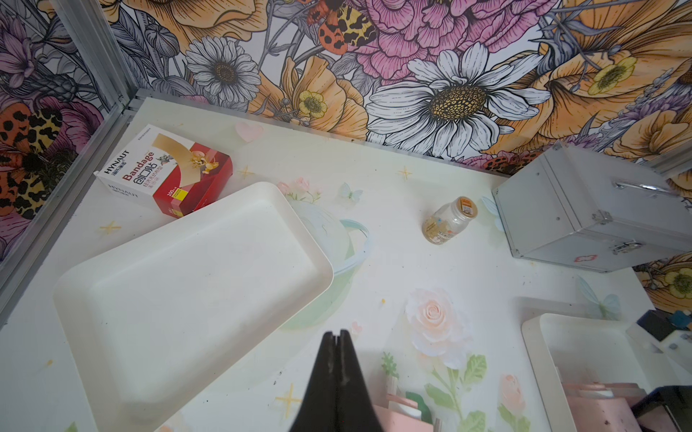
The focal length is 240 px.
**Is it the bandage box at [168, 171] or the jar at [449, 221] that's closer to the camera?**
bandage box

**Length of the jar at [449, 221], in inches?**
4.0

